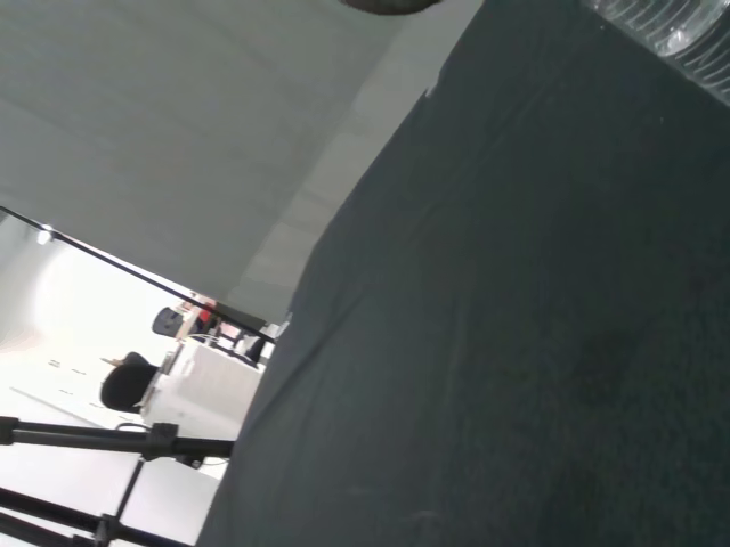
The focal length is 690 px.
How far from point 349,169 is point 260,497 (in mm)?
1535

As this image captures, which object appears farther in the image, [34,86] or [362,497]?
[34,86]

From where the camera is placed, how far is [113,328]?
6.82 m

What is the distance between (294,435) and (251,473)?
0.343 feet

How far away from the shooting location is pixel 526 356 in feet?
0.89

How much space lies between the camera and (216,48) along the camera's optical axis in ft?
5.86

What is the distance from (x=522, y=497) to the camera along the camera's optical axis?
8.98 inches

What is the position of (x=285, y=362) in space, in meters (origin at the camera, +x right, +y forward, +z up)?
(-0.087, 0.737, -0.094)

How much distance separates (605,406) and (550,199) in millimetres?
137

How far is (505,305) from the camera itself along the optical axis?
0.31m

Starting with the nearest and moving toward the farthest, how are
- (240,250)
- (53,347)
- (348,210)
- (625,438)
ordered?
(625,438) < (348,210) < (240,250) < (53,347)

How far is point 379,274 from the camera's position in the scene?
557 mm

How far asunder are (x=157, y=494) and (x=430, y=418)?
1983mm

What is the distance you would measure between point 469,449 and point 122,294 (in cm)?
709.5

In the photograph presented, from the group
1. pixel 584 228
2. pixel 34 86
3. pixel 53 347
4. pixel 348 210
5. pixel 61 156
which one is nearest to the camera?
pixel 584 228

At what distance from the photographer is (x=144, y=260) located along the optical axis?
2.36m

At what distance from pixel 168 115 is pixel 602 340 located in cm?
187.9

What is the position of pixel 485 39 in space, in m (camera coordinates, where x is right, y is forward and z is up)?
(0.107, 0.639, 0.215)

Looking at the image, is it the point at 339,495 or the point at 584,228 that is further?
the point at 339,495

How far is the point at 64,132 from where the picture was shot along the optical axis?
6.640 ft

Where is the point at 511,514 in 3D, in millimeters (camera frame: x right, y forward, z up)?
(47, 229, -79)

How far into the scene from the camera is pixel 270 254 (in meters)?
2.29

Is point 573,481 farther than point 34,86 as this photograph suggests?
No
